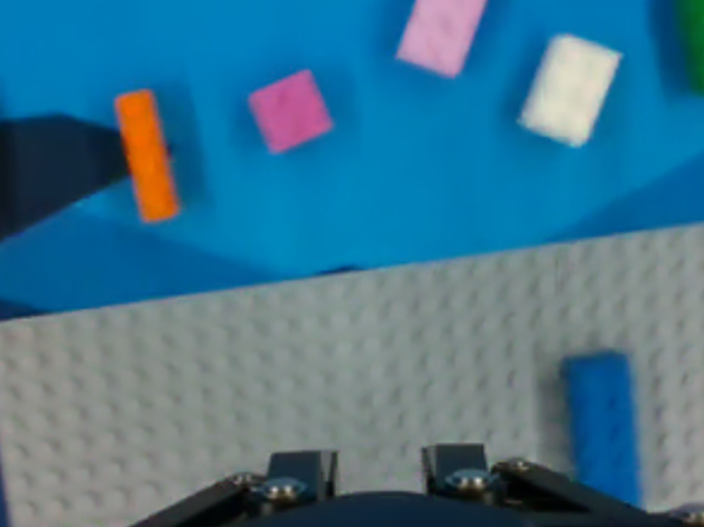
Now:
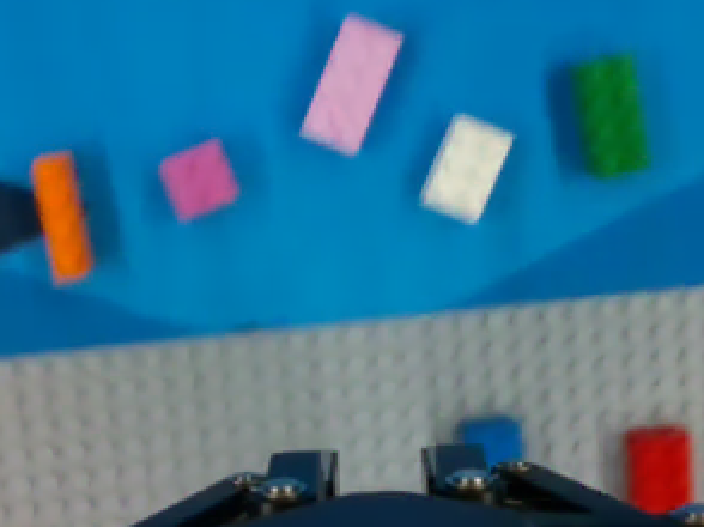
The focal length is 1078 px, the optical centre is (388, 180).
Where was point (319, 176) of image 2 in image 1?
[416, 102]
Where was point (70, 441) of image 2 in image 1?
[158, 395]
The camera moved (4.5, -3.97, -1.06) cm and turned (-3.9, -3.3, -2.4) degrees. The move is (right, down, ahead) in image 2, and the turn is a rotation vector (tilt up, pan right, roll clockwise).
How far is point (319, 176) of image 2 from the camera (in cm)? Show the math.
Same point in image 1: (416, 102)
Lens distortion: small
Corrected for the turn = (416, 102) rotated by (3.9, 3.3, 2.4) degrees = (484, 30)
Shift in x = 484 - 319 = 165 px
Pixels from centre = 484 - 388 = 96 px
Depth = (focal length * move right - pixels from centre * move ahead) / shift = (1078 * 4.5 - 96 * (-1.06)) / 165 = (4851 - (-101.76)) / 165 = 4952.76 / 165 = 30.0 cm
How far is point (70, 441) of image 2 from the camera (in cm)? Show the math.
Same point in image 1: (158, 395)
Lens distortion: small
Corrected for the turn = (158, 395) rotated by (3.9, 3.3, 2.4) degrees = (217, 309)
Shift in x = 217 - 70 = 147 px
Pixels from centre = 217 - 388 = -171 px
Depth = (focal length * move right - pixels from centre * move ahead) / shift = (1078 * 4.5 - (-171) * (-1.06)) / 147 = (4851 - 181.26) / 147 = 4669.74 / 147 = 31.8 cm
